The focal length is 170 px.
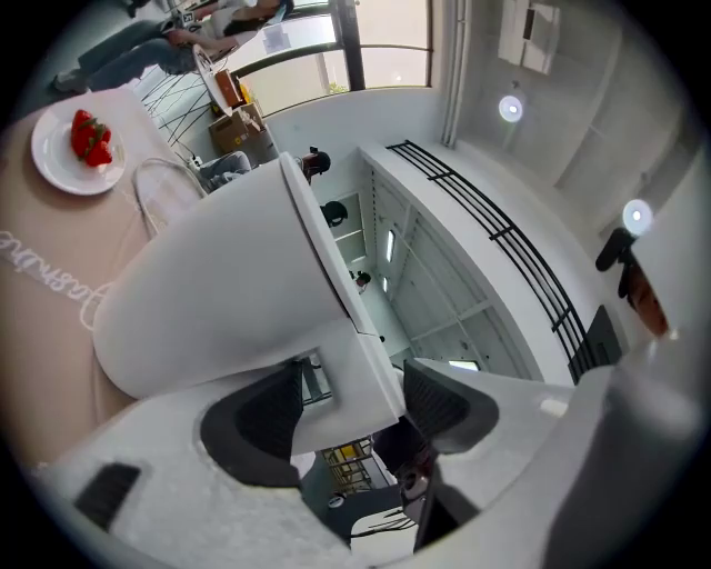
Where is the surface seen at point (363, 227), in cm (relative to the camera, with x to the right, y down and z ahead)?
(26.9, -179.3, 544.5)

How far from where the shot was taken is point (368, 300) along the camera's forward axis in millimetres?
6461

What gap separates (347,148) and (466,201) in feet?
8.911

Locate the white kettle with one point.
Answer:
(221, 290)

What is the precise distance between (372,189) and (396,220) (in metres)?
1.356

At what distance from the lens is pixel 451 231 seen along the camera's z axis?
1.981 metres

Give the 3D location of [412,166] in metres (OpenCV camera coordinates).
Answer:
(1.164, -2.351, 2.948)

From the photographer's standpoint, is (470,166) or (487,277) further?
(470,166)

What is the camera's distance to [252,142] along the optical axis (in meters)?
1.907

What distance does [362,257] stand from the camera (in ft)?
21.554

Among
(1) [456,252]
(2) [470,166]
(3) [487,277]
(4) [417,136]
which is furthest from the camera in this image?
(4) [417,136]

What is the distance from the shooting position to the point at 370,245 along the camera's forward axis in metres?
6.429

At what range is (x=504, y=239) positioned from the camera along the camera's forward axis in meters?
2.010

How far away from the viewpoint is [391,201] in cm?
360.5

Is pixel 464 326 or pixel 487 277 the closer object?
pixel 487 277

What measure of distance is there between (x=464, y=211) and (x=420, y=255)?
1310mm

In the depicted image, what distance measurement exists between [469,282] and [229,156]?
129.40 inches

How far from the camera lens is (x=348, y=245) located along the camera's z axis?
18.910 feet
